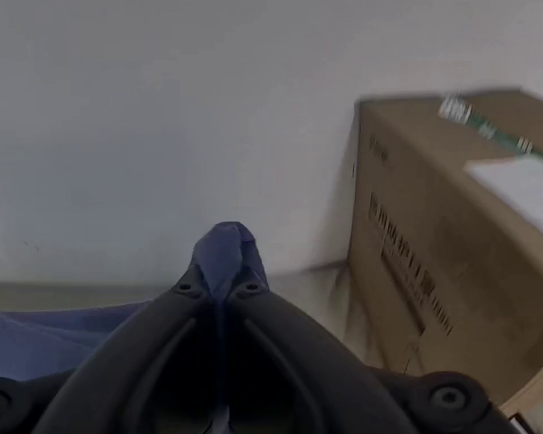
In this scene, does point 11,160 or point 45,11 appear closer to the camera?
point 45,11

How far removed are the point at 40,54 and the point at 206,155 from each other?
431 mm

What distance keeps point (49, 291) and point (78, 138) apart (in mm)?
554

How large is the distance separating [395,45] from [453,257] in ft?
1.505

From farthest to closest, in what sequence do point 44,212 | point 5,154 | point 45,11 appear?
1. point 44,212
2. point 5,154
3. point 45,11

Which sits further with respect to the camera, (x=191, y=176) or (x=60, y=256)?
(x=60, y=256)

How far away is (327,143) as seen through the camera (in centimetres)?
72.8

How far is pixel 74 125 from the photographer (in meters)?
0.598

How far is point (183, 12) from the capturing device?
0.504 metres

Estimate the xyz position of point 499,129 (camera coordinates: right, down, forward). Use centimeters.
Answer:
(47.9, -14.4, 55.7)

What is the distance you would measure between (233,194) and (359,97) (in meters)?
0.365

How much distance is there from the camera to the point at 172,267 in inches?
34.60

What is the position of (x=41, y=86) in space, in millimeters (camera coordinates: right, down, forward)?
(-492, -259, 531)

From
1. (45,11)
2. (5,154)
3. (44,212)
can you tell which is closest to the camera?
(45,11)

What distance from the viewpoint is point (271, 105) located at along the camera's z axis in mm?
650

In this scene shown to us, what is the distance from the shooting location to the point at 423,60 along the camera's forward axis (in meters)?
0.637

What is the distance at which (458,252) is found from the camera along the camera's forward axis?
0.416 meters

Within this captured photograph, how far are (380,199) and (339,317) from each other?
1.077ft

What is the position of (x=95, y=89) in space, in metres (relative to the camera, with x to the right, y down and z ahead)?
(-0.363, -0.253, 0.561)

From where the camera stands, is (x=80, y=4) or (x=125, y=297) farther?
(x=125, y=297)

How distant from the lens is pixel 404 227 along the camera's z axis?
57.7 centimetres

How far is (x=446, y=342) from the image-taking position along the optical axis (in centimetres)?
45.4

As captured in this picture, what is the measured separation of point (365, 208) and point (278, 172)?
0.748ft
